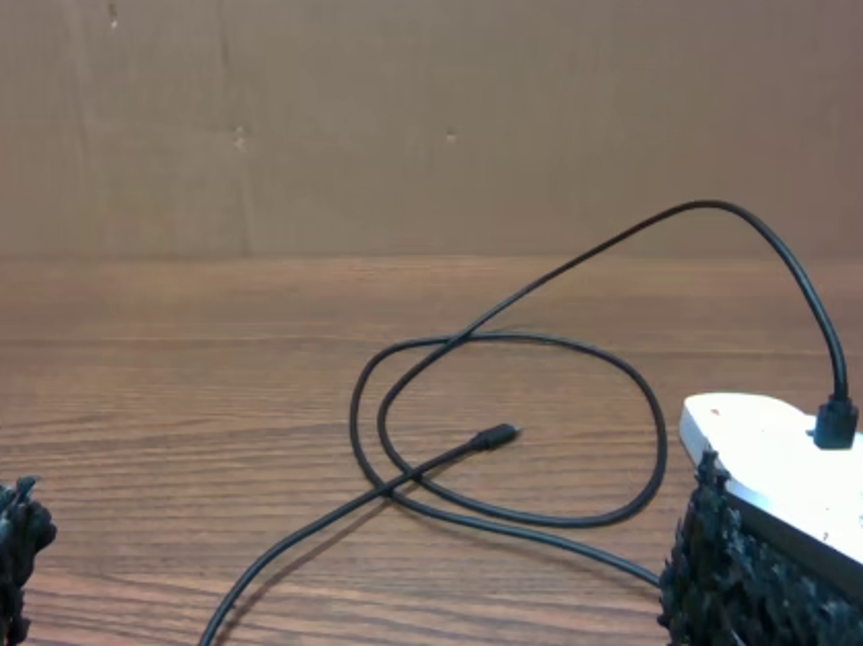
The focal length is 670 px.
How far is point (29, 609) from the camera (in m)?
0.30
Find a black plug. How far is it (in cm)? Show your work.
Position in the image: (839, 412)
Edges: (832, 450), (840, 399)
Apparent span = √((840 - 832)² + (450 - 399)²) = 52 px
Real span ≈ 2.3 cm
Depth = focal length · real span / apparent span = 670 · 2.3 / 52 = 29.6 cm
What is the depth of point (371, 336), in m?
0.50
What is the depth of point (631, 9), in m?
0.53
